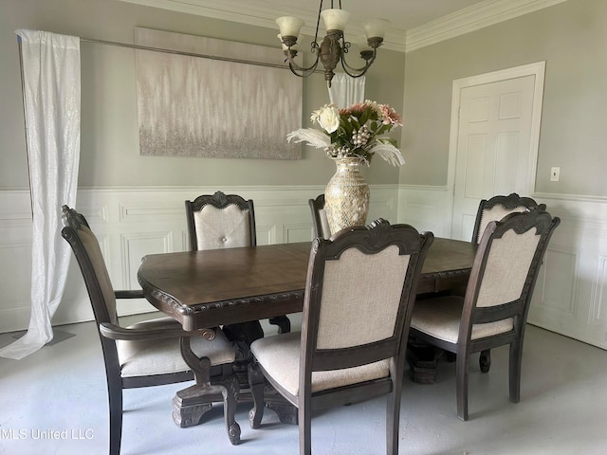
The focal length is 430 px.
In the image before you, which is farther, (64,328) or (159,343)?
(64,328)

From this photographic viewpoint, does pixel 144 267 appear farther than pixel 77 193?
No

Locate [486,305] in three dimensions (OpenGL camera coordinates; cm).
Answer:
(87, -37, -206)

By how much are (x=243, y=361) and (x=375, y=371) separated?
0.68 m

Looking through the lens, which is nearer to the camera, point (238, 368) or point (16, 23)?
point (238, 368)

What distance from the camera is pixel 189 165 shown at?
3.62 metres

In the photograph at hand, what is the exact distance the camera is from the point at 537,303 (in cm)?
342

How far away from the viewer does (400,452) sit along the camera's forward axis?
188 cm

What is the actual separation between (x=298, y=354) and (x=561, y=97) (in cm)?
280

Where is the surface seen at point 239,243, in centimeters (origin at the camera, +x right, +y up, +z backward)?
(-43, -10, -289)

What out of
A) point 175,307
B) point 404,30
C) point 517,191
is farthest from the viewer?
point 404,30

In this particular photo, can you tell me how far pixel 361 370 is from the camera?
1.66m

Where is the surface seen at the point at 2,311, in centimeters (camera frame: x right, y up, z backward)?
(-216, -60, -311)

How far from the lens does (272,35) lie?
3.85 m

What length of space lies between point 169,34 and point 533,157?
300 cm

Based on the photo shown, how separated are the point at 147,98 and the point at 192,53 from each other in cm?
51

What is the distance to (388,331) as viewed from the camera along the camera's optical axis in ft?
5.39

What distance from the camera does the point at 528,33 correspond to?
3.37 m

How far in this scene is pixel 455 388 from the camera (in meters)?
2.43

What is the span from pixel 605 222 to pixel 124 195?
3494 mm

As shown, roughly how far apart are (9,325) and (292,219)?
2.38 m

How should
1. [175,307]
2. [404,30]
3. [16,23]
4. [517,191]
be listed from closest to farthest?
1. [175,307]
2. [16,23]
3. [517,191]
4. [404,30]

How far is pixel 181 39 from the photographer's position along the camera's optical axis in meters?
3.44
